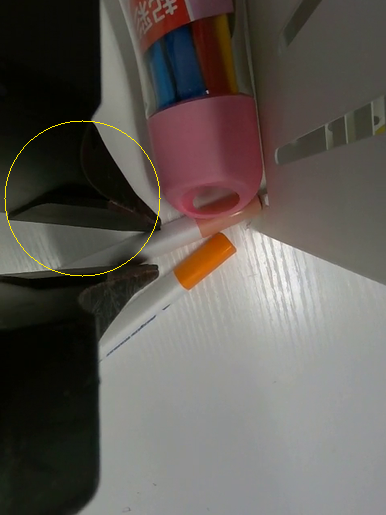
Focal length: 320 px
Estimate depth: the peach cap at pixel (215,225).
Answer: Around 148 millimeters
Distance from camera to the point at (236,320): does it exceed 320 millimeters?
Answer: No
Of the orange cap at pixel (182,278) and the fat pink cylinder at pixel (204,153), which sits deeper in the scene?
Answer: The orange cap
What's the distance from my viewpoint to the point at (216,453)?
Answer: Around 176 millimeters
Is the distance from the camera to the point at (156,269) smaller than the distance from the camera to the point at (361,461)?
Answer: Yes
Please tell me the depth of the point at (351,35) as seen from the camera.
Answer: Around 61 millimeters
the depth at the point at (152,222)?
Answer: Around 132 millimeters
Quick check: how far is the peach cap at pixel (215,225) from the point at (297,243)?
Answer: Around 49 millimeters
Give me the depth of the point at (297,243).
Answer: Around 106 millimeters
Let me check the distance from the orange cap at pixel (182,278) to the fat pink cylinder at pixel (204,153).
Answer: Around 63 millimeters
